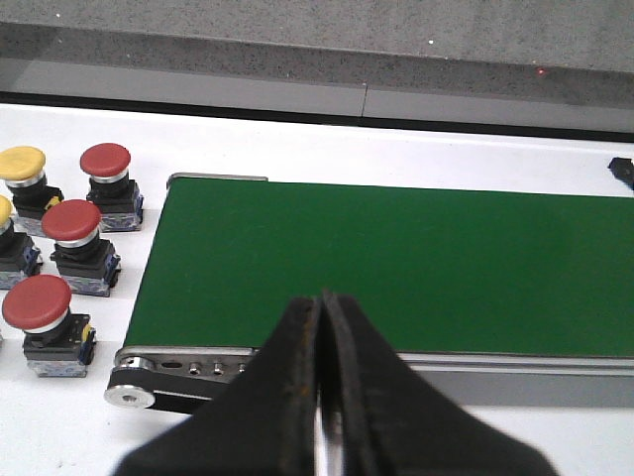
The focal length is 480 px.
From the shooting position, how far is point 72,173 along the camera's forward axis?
47.9 centimetres

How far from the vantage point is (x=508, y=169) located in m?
0.539

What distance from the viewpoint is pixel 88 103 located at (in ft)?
1.830

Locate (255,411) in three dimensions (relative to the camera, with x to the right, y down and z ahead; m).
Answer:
(-0.009, 0.028, 0.069)

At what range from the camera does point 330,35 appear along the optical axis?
0.518m

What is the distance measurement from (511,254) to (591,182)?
0.242m

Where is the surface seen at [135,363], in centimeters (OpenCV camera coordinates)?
(-10.4, 8.4, 27.9)

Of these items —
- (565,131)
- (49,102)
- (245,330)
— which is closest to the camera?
(245,330)

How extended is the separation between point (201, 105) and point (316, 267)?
30.8 cm

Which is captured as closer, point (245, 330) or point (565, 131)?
point (245, 330)

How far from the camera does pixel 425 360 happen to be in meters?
0.300

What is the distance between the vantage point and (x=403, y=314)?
1.034 feet

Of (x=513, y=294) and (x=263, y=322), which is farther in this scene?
(x=513, y=294)

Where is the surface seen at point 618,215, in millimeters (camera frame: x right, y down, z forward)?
(244, 0, 397)

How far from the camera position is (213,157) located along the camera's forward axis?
20.23 inches

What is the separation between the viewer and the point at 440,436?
0.203 feet

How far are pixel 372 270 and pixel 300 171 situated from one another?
0.199m

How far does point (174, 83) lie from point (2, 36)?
172 millimetres

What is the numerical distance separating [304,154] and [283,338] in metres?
0.446

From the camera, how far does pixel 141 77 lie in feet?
1.751

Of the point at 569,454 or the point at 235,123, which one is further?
the point at 235,123

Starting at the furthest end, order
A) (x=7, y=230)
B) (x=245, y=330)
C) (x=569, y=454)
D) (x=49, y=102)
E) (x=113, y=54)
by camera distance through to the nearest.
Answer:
(x=49, y=102) → (x=113, y=54) → (x=7, y=230) → (x=569, y=454) → (x=245, y=330)

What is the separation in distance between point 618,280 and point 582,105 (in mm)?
286
